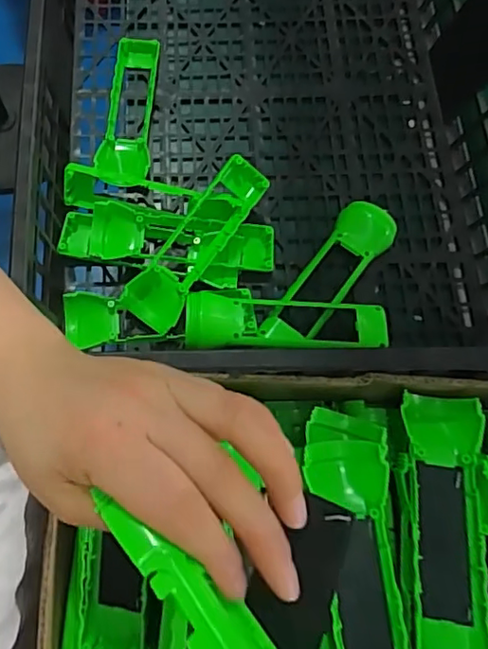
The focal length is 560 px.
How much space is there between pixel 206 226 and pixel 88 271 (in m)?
0.116

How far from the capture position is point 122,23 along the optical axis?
1.856 feet

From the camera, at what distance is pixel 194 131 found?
0.556 metres

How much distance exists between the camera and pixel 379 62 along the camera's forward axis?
1.979 feet

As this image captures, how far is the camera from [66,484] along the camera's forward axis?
0.227 meters

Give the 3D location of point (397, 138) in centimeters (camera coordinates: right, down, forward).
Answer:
(15.4, -19.7, 58.8)

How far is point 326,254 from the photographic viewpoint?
21.48 inches

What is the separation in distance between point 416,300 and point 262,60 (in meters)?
0.295

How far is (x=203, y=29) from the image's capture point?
0.580 metres

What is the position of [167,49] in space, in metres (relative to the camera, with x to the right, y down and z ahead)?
(-0.082, -0.303, 0.568)

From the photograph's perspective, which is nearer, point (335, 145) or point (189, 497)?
point (189, 497)

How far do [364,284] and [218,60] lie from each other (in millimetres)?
281

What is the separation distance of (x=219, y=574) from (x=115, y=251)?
0.321 metres

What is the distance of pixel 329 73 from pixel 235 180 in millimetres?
193

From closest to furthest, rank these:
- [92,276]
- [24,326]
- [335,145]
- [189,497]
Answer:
[189,497]
[24,326]
[92,276]
[335,145]

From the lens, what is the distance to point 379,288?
1.820ft

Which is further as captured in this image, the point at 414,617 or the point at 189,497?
the point at 414,617

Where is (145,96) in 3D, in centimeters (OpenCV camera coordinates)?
(-10.3, -24.2, 55.0)

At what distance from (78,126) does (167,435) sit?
0.409 meters

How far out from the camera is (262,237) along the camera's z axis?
52.2cm

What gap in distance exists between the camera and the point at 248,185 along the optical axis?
1.648 feet

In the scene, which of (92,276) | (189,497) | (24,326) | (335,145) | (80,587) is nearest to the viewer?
(189,497)

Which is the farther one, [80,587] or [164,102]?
[164,102]
